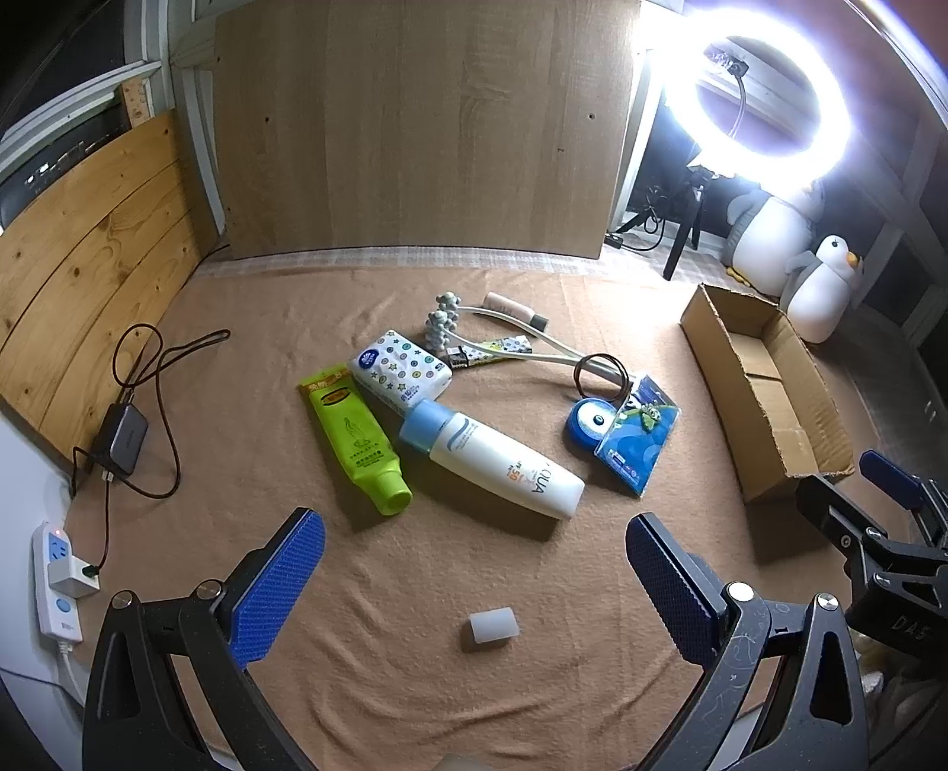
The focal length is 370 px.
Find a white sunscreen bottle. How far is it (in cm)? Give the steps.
Location: (491, 457)
Opposite edges: (404, 416), (577, 504)
Size in the image = √((577 − 404)² + (504 − 416)²) = 194 px
Real size ≈ 14.6 cm
Distance = focal length × real size / size in the image = 370 × 14.6 / 194 = 27.8 cm
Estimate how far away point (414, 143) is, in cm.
36.5
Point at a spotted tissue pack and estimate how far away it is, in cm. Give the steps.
Location: (400, 370)
Opposite edges: (379, 399), (420, 347)
Size in the image = √((420 − 379)² + (399 − 347)²) = 66 px
Real size ≈ 5.8 cm
Distance = focal length × real size / size in the image = 370 × 5.8 / 66 = 32.5 cm
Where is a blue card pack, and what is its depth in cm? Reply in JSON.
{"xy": [640, 438], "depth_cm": 30.0}
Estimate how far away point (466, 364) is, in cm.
34.2
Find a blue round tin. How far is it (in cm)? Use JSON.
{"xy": [592, 423], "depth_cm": 30.4}
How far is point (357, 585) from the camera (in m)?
0.228
